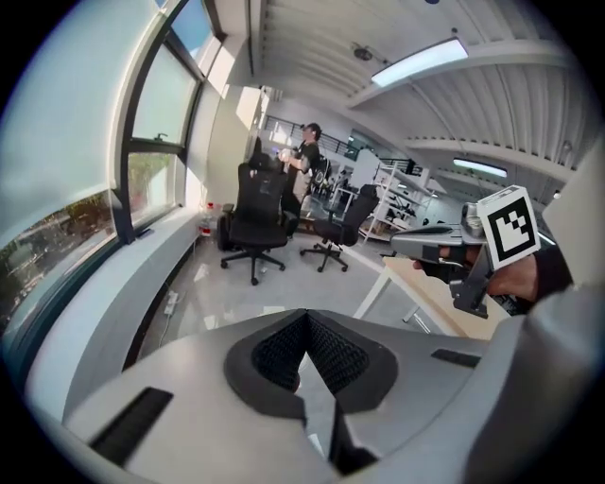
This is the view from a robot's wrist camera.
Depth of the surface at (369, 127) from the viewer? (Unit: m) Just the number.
2.465
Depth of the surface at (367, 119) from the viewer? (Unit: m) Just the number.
2.328
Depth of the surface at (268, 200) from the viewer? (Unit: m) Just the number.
1.438
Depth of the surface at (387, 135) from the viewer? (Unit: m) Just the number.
2.587
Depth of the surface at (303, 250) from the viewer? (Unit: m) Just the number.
1.957
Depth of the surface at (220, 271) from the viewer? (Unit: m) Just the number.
1.252
